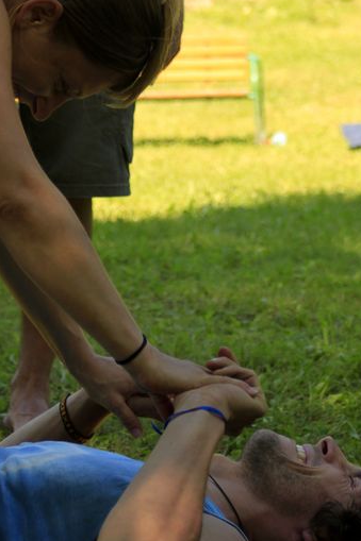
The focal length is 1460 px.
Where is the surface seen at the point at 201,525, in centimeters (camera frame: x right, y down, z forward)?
(4, 50, 287)

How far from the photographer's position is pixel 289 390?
5091 millimetres

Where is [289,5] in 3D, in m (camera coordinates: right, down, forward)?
(1.36, -3.33, 18.28)

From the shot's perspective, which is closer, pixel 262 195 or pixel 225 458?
pixel 225 458

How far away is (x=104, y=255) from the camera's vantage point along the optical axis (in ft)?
24.9

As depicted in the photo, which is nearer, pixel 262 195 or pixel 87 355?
pixel 87 355

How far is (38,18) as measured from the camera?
2.96 metres

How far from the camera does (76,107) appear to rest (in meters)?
4.46

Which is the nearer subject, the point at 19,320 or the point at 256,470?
the point at 256,470

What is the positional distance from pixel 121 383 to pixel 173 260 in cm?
433

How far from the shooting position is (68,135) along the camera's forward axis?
4470mm

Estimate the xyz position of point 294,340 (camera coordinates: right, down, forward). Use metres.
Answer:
(0.44, 0.27, 5.72)

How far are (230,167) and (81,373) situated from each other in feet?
25.7

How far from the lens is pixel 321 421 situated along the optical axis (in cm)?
476

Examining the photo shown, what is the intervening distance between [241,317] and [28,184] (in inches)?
137

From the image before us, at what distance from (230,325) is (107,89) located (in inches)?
115

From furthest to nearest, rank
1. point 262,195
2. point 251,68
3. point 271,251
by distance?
point 251,68 → point 262,195 → point 271,251

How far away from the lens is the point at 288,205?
9.14 m

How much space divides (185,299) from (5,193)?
3.80 metres

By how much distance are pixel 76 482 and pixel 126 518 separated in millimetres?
249

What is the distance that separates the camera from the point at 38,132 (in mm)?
4460

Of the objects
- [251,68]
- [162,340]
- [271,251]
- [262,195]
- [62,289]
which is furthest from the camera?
[251,68]

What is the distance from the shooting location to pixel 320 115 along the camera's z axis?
13589 millimetres
